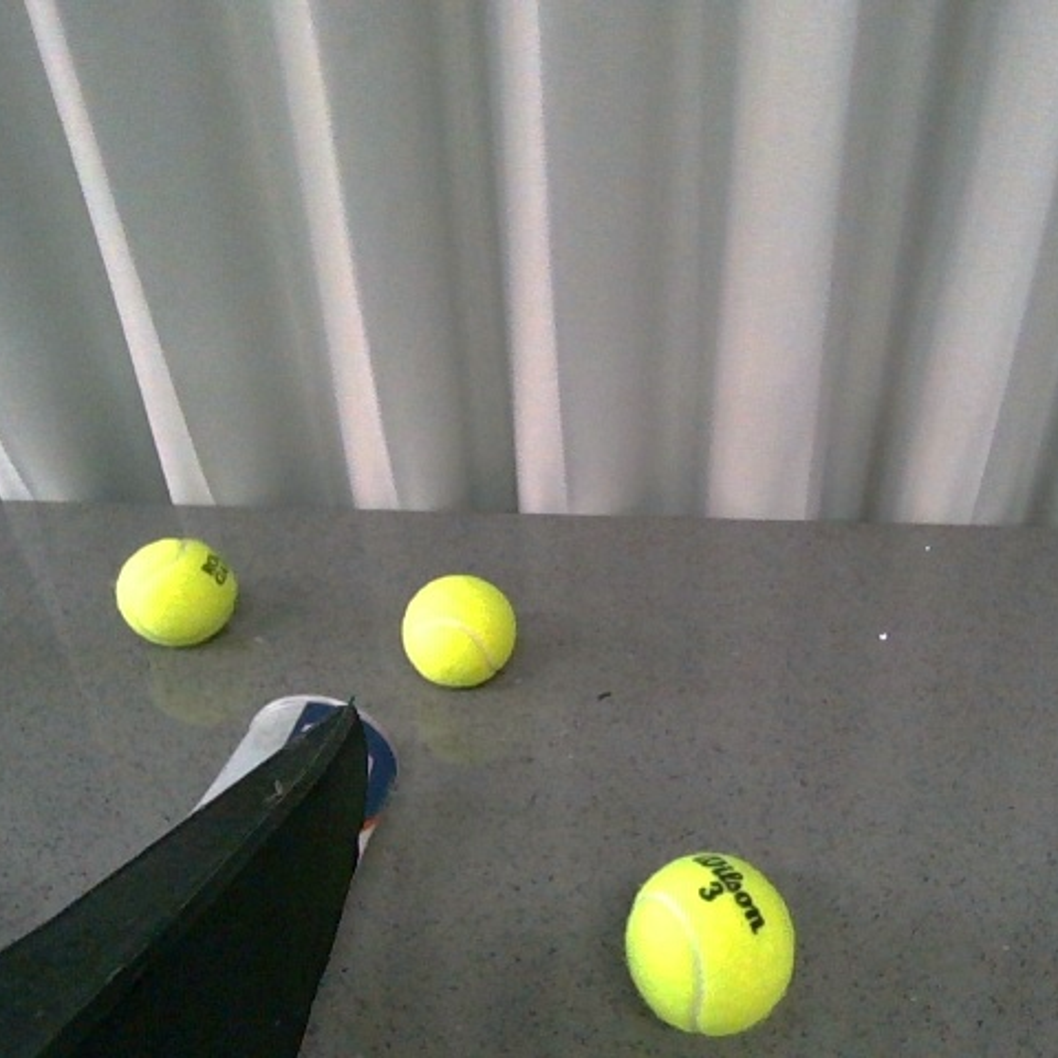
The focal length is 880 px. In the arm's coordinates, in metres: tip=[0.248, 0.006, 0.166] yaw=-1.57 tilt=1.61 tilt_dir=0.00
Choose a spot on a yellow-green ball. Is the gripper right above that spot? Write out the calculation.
Yellow-green ball: at (706, 942)
Going straight down, the gripper lands: below the image
Offset right in the image ≈ 0.010 m
Offset up in the image ≈ 0.141 m
Image right, in the arm's axes = (cos(yaw), sin(yaw)) = (cos(-1.57), sin(-1.57)) = (0.001, -1.000)
Image up, in the arm's axes = (-sin(yaw), cos(yaw)) = (1.000, 0.001)
Move = offset right * image right + offset up * image up = 0.010 * (0.001, -1.000) + 0.141 * (1.000, 0.001) = (0.141, -0.010) m
Goal = tip + move = (0.248, 0.006) + (0.141, -0.010) = (0.389, -0.004) m
Length of the move = sqrt(0.141^2 + (-0.010)^2) = 0.141 m
Lined up (within 0.02 m)? 0.141 >= 0.02, so no
